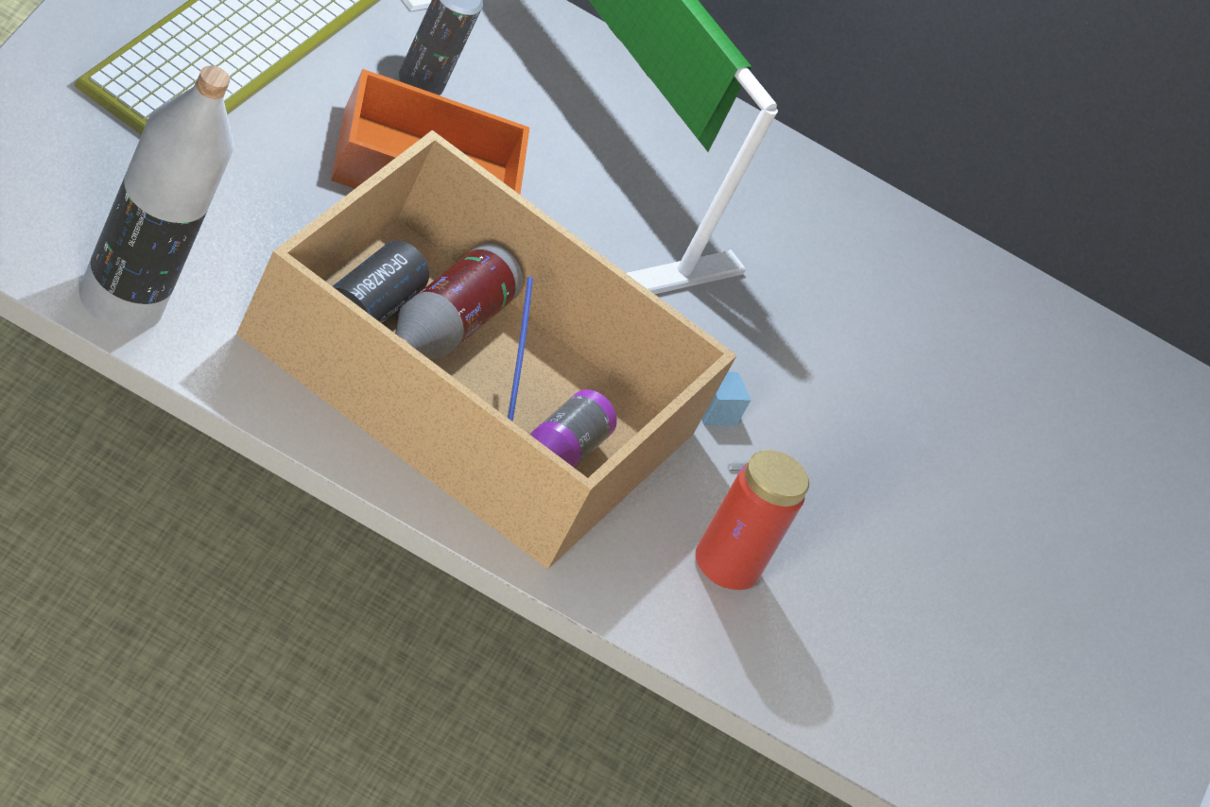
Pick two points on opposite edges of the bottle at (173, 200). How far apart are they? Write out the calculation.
Actual size: about 8.7 cm
Endpoints: (123, 179), (205, 214)
Size in pixels = sqrt((205 - 123)^2 + (214 - 179)^2) = 89 px
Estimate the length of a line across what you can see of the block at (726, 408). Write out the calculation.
Actual size: about 5.2 cm
Endpoints: (717, 425), (742, 381)
Size in pixels = sqrt((742 - 717)^2 + (425 - 381)^2) = 51 px
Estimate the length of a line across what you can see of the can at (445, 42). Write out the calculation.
Actual size: about 5.1 cm
Endpoints: (418, 30), (461, 50)
Size in pixels = sqrt((461 - 418)^2 + (50 - 30)^2) = 47 px
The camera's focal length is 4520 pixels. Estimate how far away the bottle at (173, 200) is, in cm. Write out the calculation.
Distance from the camera = focal length * actual size / size in pixels = 4520 * 8.7 / 89 = 441.8 cm
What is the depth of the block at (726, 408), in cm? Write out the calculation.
Distance from the camera = focal length * actual size / size in pixels = 4520 * 5.2 / 51 = 460.9 cm
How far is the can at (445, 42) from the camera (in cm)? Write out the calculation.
Distance from the camera = focal length * actual size / size in pixels = 4520 * 5.1 / 47 = 490.5 cm
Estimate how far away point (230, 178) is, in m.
4.726
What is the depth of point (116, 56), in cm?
477.3
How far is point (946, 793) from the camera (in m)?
4.482
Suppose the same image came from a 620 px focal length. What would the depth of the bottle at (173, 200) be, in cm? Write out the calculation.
Distance from the camera = focal length * actual size / size in pixels = 620 * 8.7 / 89 = 60.6 cm
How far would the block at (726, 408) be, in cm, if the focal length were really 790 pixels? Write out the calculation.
Distance from the camera = focal length * actual size / size in pixels = 790 * 5.2 / 51 = 80.5 cm
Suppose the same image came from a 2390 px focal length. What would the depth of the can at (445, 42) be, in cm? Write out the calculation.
Distance from the camera = focal length * actual size / size in pixels = 2390 * 5.1 / 47 = 259.3 cm
